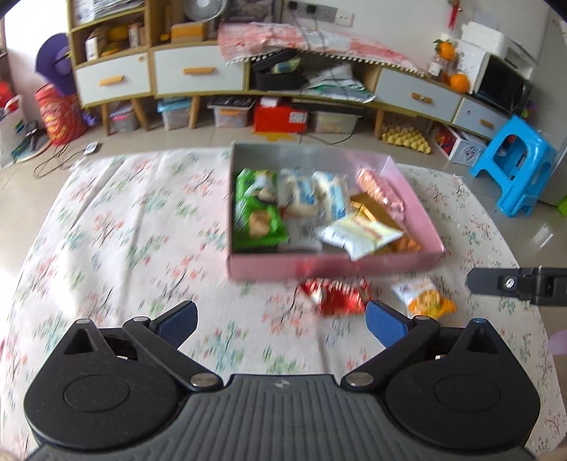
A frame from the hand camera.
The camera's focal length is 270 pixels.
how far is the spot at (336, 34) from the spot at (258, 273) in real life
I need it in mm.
1063 mm

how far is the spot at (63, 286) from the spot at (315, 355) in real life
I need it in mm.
288 mm

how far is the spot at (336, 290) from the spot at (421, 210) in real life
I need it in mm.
177 mm

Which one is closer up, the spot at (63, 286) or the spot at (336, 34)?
The spot at (63, 286)

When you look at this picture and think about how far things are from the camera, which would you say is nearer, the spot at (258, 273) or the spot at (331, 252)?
The spot at (258, 273)

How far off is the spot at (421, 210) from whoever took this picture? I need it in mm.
315 mm

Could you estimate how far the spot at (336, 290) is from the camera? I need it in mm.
241 mm

